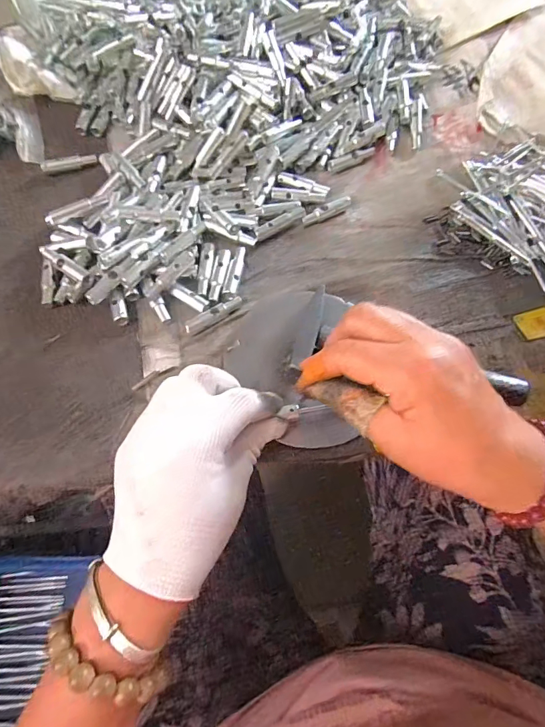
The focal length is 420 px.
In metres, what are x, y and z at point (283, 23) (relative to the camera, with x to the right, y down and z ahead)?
(0.011, -0.347, 0.430)

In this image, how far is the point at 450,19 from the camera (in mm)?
504

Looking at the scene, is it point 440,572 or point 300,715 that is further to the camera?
point 440,572

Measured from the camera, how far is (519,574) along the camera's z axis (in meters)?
0.393

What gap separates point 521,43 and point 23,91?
0.566 meters

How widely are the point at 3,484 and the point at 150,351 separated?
0.137 meters

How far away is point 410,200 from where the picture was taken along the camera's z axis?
40.3 centimetres

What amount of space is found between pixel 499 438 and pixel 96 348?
287 mm

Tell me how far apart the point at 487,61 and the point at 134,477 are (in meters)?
0.583

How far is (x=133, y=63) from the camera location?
0.434m

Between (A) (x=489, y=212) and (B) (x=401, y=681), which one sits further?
(A) (x=489, y=212)

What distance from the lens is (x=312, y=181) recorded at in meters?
0.404

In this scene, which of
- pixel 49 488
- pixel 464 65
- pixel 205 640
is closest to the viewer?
pixel 49 488

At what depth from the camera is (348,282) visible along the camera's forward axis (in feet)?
1.191

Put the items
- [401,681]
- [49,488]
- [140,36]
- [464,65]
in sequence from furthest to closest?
[464,65], [140,36], [401,681], [49,488]

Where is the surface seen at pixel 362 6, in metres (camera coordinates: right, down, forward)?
(0.104, -0.410, 0.484)

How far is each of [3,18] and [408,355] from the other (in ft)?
1.999

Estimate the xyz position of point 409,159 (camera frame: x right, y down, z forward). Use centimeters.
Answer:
(13.9, -20.8, 42.9)

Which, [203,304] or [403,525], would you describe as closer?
[203,304]

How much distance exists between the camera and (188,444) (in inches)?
9.50

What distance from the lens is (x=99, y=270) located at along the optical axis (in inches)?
13.49

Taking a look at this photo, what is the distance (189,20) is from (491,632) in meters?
0.656

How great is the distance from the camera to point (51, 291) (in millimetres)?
348
